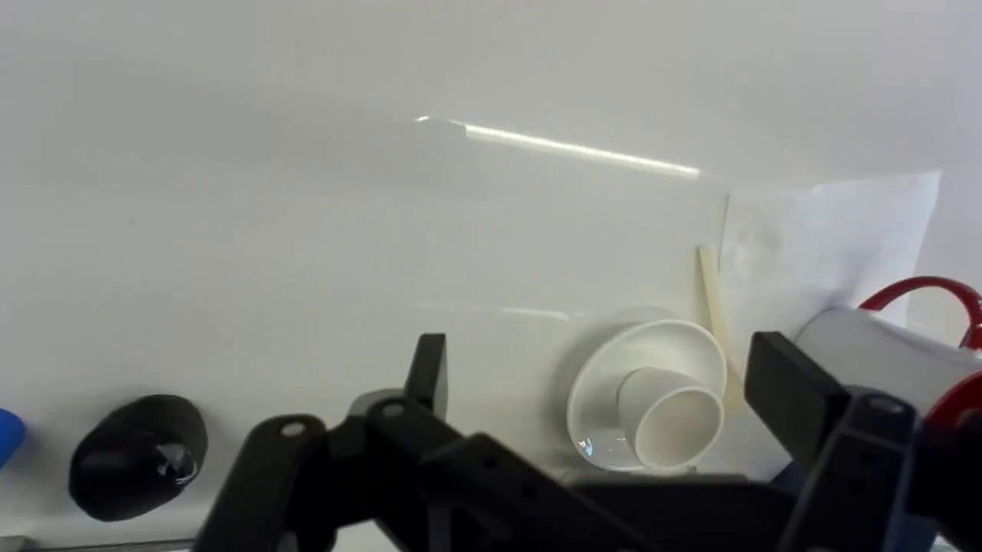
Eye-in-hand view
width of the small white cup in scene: 7cm
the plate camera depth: 38cm
